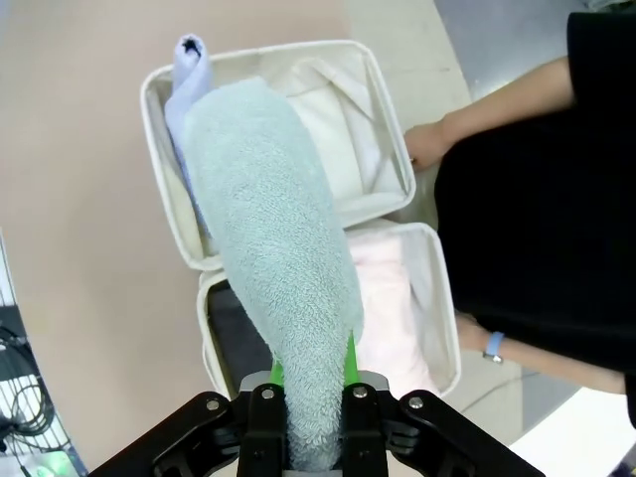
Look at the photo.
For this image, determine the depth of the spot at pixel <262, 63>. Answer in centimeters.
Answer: 39.1 cm or so.
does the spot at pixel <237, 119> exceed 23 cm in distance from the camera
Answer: nope
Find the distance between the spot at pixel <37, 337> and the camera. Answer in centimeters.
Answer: Somewhere near 39.6 cm.
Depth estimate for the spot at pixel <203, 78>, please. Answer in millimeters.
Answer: Somewhere near 290 mm.
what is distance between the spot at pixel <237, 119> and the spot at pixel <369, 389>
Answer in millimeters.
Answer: Somewhere around 132 mm.
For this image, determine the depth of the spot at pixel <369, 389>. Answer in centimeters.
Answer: I'd say 10.4 cm.
